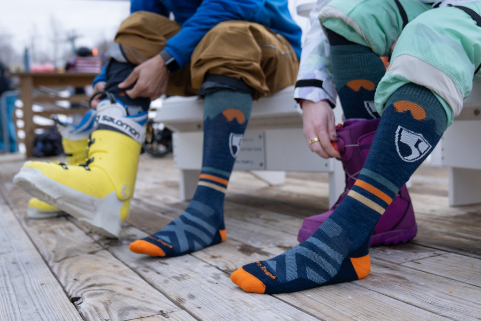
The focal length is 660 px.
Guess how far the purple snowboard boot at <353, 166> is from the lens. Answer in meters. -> 1.30
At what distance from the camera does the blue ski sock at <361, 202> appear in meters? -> 1.09
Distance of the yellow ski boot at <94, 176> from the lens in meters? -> 1.37
